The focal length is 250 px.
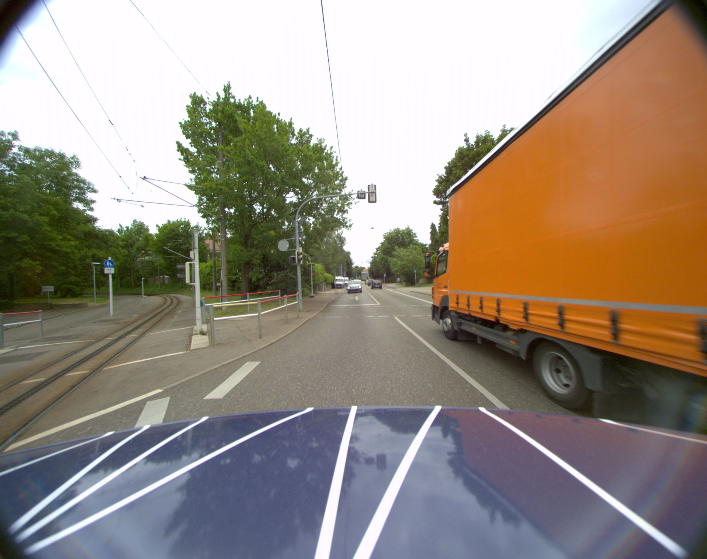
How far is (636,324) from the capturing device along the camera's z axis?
74.3 inches

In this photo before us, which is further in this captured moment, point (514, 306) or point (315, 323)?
point (315, 323)

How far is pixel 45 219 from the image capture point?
17.3 metres

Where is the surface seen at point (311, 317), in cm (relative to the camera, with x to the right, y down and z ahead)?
(-193, 156, 1090)

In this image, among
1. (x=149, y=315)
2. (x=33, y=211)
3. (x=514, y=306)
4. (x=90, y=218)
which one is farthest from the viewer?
(x=90, y=218)

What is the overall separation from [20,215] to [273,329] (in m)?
20.7

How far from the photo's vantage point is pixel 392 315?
10623 millimetres

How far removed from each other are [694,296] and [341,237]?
57.2m

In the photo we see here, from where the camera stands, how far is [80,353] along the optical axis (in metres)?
6.79

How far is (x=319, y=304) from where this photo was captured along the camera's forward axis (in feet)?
53.1

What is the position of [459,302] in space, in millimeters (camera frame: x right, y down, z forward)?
(2314, 451, 5488)

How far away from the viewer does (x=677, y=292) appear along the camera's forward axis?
66.7 inches

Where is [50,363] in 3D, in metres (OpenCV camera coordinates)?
(-7.10, 1.90, 5.79)

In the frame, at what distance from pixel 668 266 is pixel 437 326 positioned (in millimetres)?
6782

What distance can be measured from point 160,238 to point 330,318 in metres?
46.0

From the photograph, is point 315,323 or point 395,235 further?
point 395,235

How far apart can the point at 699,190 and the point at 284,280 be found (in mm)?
24266

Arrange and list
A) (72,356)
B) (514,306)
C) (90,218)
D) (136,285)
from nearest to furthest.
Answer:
(514,306) → (72,356) → (90,218) → (136,285)

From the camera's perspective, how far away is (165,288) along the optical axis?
166ft

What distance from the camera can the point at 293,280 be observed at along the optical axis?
2406 cm

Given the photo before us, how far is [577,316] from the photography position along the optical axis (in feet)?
7.98

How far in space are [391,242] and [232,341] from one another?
73.7 meters

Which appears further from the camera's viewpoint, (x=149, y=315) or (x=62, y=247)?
(x=62, y=247)
